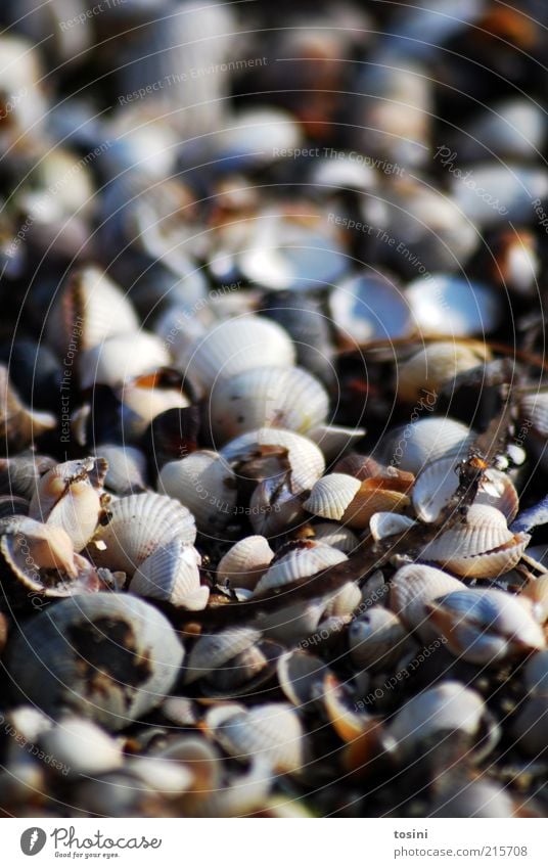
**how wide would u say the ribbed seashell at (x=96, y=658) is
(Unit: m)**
0.036 m.

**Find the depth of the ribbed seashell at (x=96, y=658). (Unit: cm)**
34.0 cm.

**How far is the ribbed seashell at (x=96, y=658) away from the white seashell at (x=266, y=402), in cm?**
8.7 cm.

